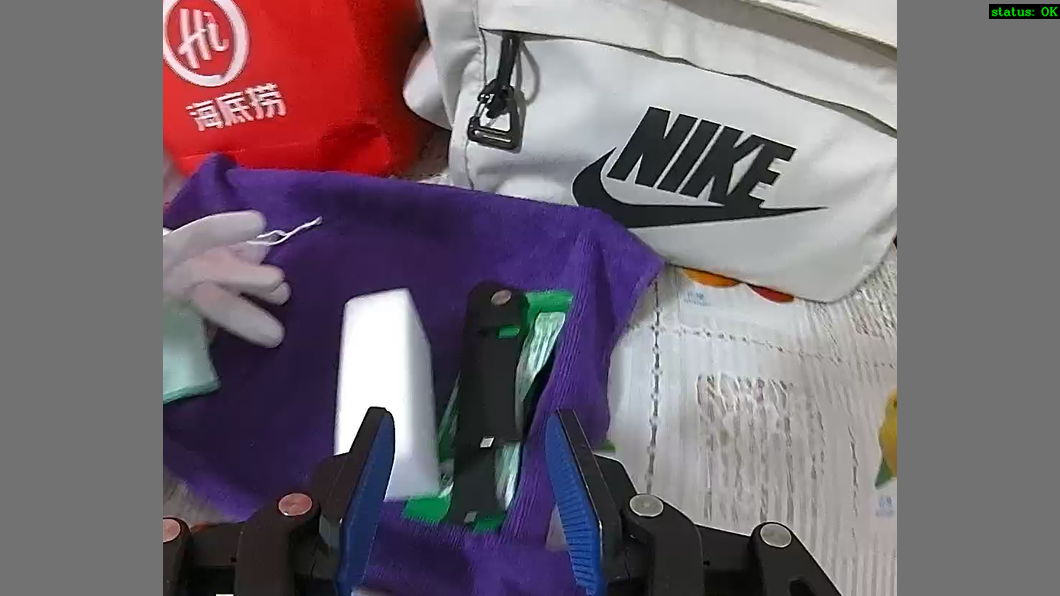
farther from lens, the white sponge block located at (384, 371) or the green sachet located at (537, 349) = The green sachet.
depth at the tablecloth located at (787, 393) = 21.7 cm.
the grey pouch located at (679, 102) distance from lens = 19.5 cm.
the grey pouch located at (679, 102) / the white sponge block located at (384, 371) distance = 18.2 cm.
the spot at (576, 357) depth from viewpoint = 19.9 cm.
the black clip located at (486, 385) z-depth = 20.0 cm.
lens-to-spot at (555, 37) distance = 19.5 cm.
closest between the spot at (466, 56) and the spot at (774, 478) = The spot at (774, 478).
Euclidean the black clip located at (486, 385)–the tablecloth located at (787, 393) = 16.6 cm.
